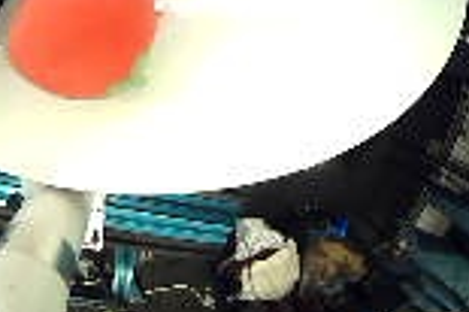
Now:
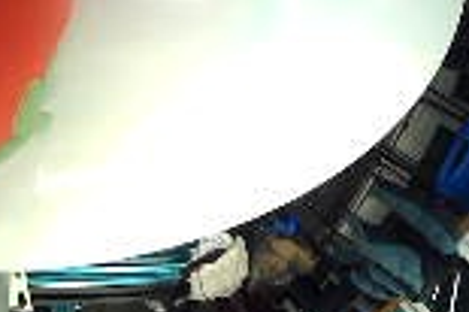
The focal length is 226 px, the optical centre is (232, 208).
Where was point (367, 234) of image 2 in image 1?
[421, 242]
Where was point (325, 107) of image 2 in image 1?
[330, 84]
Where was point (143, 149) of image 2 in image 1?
[200, 109]
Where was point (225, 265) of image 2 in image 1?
[276, 263]
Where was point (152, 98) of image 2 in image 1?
[205, 78]
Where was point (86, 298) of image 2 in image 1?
[149, 246]
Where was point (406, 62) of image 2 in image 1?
[407, 46]
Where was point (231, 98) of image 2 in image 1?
[254, 78]
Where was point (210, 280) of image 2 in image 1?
[260, 277]
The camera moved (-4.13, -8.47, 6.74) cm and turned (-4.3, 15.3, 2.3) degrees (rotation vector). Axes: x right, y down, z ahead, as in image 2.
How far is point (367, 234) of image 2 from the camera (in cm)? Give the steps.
Match in image 1: (421, 242)
Lens distortion: too large to triangulate
Estimated depth ≈ 113.2 cm
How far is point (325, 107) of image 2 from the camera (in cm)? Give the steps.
Match in image 1: (330, 84)
Lens distortion: too large to triangulate
Estimated depth ≈ 19.9 cm
